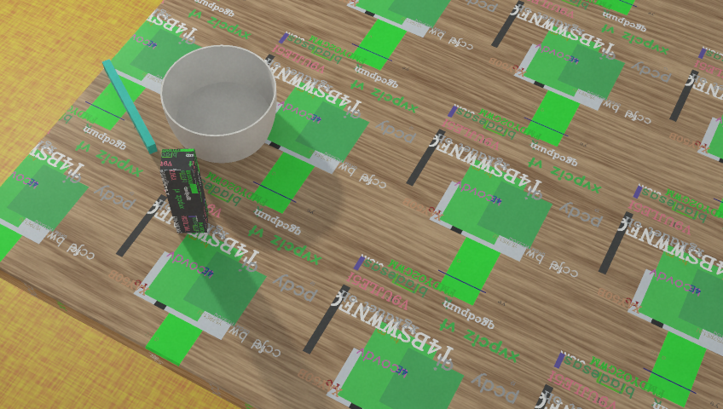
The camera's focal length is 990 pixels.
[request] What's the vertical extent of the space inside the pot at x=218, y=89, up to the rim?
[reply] Around 5.2 centimetres
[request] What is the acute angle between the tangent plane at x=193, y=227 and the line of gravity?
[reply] Around 0 degrees
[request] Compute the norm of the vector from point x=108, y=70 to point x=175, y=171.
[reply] Around 24.4 centimetres
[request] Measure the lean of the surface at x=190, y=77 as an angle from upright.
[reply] Around 8 degrees
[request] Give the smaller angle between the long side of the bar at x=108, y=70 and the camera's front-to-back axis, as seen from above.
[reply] Around 31 degrees
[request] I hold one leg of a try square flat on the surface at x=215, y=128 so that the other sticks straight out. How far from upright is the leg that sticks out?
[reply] Around 0 degrees
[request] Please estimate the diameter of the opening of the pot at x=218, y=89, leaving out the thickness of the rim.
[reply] Around 11.4 centimetres
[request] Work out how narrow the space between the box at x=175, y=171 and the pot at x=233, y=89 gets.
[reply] Around 5.1 centimetres
